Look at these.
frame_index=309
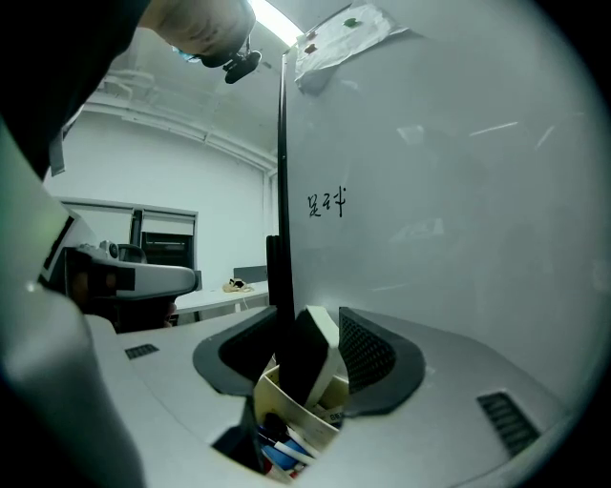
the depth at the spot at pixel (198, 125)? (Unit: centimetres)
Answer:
133 cm
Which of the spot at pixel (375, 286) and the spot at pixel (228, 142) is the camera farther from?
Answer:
the spot at pixel (228, 142)
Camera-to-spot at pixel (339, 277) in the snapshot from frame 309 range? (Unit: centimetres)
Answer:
13 cm
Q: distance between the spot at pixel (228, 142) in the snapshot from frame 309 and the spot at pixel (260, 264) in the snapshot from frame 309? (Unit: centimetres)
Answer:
202 cm
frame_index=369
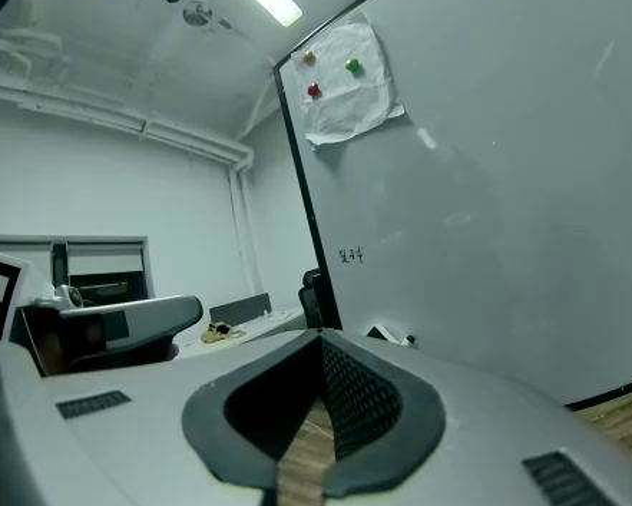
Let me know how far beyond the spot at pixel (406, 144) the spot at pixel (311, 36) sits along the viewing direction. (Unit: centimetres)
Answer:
8 cm
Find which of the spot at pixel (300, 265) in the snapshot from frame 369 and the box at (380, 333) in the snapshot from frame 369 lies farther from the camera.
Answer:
the spot at pixel (300, 265) in the snapshot from frame 369
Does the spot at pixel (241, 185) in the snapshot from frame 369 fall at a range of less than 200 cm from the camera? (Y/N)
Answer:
N
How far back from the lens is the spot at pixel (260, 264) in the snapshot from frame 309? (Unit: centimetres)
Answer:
231 cm
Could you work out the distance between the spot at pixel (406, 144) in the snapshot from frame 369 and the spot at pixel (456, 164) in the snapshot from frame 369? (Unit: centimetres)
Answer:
9 cm
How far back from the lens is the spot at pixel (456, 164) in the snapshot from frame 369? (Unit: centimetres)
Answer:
27 cm
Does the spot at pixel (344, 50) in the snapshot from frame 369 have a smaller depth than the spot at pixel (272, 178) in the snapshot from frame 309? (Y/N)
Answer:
Y
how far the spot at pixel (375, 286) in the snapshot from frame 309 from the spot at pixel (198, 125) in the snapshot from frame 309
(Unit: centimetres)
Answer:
248 cm
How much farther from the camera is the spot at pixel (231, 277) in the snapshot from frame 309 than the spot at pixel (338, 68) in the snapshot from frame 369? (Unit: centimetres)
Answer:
156 cm
